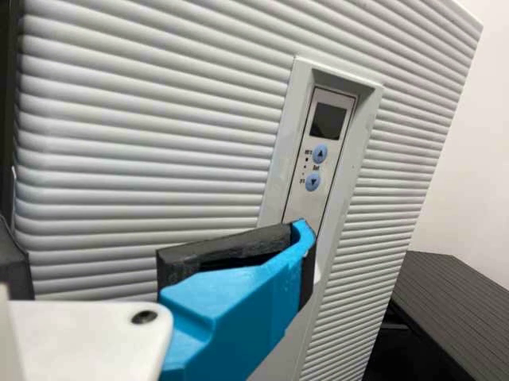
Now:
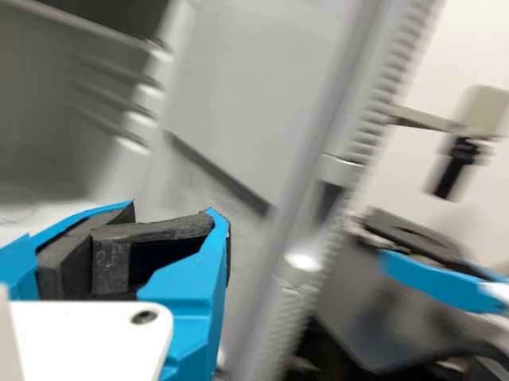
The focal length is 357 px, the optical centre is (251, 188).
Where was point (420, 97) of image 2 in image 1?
out of view
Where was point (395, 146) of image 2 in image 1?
out of view
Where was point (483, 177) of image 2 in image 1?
out of view
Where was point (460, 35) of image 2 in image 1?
out of view
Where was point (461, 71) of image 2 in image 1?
out of view
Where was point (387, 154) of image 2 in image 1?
out of view
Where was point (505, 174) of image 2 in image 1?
out of view
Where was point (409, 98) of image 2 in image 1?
out of view
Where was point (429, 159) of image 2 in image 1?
out of view
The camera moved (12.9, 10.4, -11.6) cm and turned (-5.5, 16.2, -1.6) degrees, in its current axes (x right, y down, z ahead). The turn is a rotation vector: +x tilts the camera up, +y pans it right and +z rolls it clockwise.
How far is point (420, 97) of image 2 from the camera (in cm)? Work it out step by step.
Same point in image 1: out of view, so can't triangulate
Depth by eye ≈ 93.1 cm
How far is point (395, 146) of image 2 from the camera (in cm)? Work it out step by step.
Same point in image 1: out of view, so can't triangulate
Depth by eye ≈ 98.8 cm
